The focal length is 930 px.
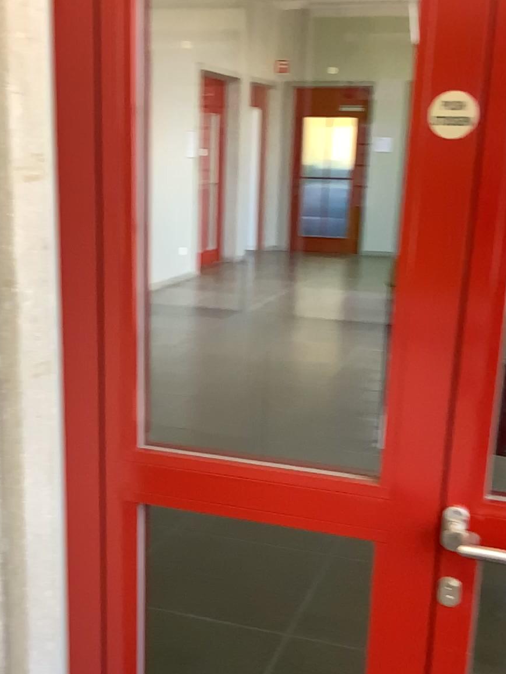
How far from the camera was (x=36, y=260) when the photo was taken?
1471 mm

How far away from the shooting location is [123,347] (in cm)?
146

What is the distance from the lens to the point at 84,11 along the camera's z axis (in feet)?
4.51

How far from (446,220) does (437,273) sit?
0.23ft

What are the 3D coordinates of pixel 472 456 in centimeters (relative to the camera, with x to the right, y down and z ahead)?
(31, 17, 132)

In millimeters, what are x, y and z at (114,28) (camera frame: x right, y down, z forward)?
(-200, -442, 1366)

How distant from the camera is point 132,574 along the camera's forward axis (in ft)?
5.10

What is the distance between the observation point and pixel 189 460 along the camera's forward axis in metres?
1.50

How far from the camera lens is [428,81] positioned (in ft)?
4.12

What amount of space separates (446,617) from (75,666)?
0.65 metres

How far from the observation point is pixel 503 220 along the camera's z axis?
124 centimetres

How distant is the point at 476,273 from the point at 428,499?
1.11ft

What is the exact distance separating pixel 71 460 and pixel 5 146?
0.51 metres

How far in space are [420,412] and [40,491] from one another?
25.5 inches

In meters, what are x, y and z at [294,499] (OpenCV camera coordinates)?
(0.06, 0.26, 1.44)

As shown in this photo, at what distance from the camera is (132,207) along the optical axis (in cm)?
142

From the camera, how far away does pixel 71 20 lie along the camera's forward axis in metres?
1.39
